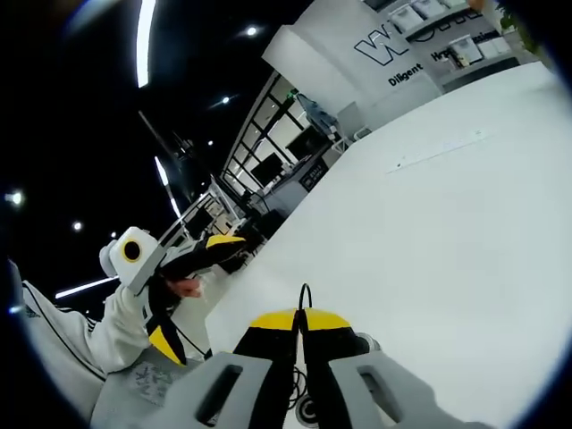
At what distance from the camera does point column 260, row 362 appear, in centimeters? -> 5.0 centimeters
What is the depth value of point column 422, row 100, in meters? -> 0.693 meters
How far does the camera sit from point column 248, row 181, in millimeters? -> 5362 millimeters
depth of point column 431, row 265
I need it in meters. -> 0.163 meters
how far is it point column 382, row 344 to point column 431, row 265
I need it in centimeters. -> 9.8 centimeters
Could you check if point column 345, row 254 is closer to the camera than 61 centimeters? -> yes
